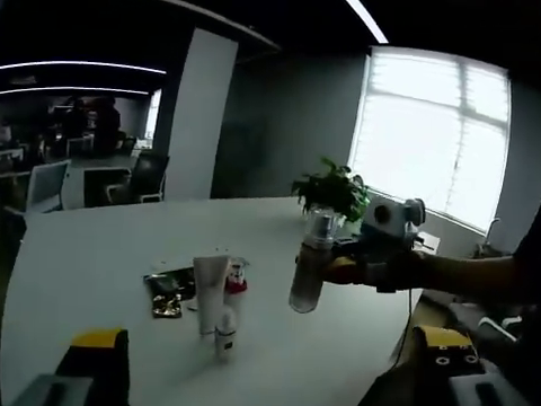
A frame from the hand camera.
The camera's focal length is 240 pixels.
Is the white squeeze tube at pixel column 209, row 294 farther from the camera than the long white tabletop at pixel column 132, row 257?
A) Yes
B) No
B) No

Need depth of the spot at pixel column 237, row 103 from the camera.
A) 1.81 m
B) 3.84 m
B) 3.84 m

Work out whether the spot at pixel column 162, row 176 or the spot at pixel column 253, row 165 is the more distant one.
A) the spot at pixel column 253, row 165
B) the spot at pixel column 162, row 176
A) the spot at pixel column 253, row 165

Guess how far the spot at pixel column 266, row 381 is from the lens.
A) 0.31 m
B) 0.46 m
A) 0.31 m

What is the depth value of the spot at pixel column 156, row 345?
A) 0.05 m
B) 0.10 m
C) 0.34 m
D) 0.18 m
C) 0.34 m

Distance from the spot at pixel column 266, row 381 to the white squeeze tube at pixel column 209, row 294?
A) 0.09 m
B) 0.18 m
B) 0.18 m

How far back from the lens is the spot at pixel column 278, row 186?
A) 1.44 m
B) 5.01 m
C) 2.19 m
D) 3.31 m
D) 3.31 m

Measure the spot at pixel column 260, row 99 to the long white tabletop at pixel column 132, row 257, straight line.
A) 3.39 m
B) 6.74 m
C) 0.86 m
D) 1.71 m
A) 3.39 m

